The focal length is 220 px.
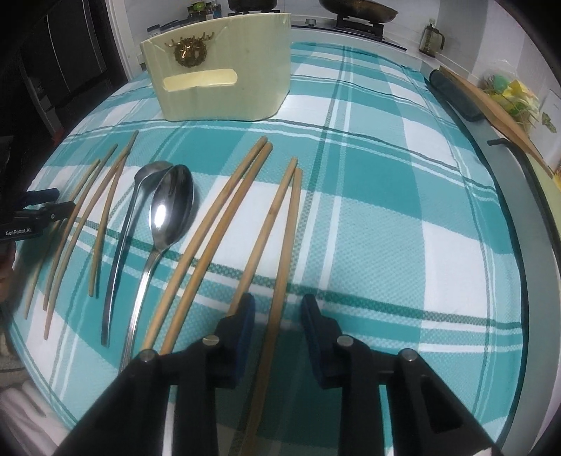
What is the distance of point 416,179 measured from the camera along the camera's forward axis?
0.170 m

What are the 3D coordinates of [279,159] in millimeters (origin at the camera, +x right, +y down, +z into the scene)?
(3, -73, 180)

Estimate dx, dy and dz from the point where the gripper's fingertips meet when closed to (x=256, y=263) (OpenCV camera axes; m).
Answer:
(-0.014, -0.023, 0.007)

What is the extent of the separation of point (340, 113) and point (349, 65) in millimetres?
267

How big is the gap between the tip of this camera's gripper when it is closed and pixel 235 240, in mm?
50

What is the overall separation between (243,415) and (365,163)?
0.216 meters

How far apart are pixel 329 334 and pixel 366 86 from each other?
1.251 feet

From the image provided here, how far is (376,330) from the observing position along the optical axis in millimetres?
114

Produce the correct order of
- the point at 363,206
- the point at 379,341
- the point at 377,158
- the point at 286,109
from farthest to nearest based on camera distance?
the point at 286,109, the point at 377,158, the point at 363,206, the point at 379,341

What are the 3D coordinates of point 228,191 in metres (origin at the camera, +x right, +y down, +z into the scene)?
(-0.037, -0.040, 0.162)

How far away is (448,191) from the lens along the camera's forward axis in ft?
0.539

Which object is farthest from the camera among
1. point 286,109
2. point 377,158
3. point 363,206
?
point 286,109

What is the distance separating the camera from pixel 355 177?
16.9 centimetres

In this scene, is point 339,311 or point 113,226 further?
point 113,226

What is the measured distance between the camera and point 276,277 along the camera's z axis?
0.132 metres

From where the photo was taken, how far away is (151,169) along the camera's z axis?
0.160 meters

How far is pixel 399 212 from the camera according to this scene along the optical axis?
0.500 feet

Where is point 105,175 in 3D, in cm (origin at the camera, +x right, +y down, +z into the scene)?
(-20.5, -8.0, 18.7)

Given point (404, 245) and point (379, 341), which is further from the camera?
point (404, 245)

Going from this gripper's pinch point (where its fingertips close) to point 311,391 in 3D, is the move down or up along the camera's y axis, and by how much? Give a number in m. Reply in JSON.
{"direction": "down", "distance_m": 0.047}

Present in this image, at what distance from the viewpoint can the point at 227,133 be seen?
20.2cm

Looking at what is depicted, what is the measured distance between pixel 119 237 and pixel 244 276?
0.117 meters

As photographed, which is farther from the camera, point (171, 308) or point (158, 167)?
point (158, 167)

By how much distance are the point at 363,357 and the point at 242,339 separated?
47mm

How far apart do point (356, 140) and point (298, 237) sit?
0.132 meters

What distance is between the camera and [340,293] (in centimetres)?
12.6

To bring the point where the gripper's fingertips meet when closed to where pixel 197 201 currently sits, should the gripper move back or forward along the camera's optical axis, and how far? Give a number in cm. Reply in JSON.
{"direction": "forward", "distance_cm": 3.2}
